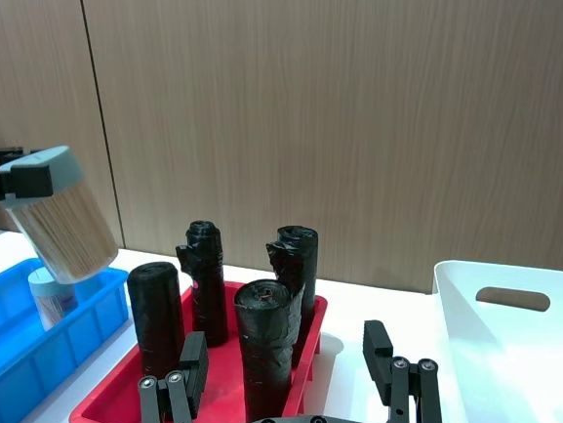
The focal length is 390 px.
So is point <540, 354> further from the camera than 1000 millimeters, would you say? no
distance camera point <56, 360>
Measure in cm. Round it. 42
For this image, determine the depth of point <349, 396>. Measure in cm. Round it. 42
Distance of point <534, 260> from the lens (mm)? 541
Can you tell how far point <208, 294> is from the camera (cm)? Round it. 46
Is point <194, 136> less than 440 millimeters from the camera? no
